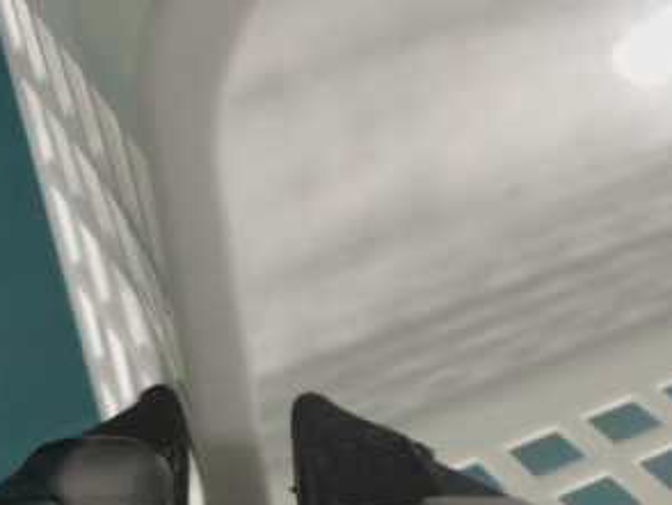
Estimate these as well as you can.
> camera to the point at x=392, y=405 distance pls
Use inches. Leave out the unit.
10.3
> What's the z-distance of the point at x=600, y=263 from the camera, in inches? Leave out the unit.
11.0
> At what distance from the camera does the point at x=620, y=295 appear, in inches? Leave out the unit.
11.0
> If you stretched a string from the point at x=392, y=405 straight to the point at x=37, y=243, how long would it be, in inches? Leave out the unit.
2.7
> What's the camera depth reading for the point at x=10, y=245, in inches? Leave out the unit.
9.8
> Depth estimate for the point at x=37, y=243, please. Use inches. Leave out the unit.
9.9
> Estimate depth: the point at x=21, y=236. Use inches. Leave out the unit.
9.9
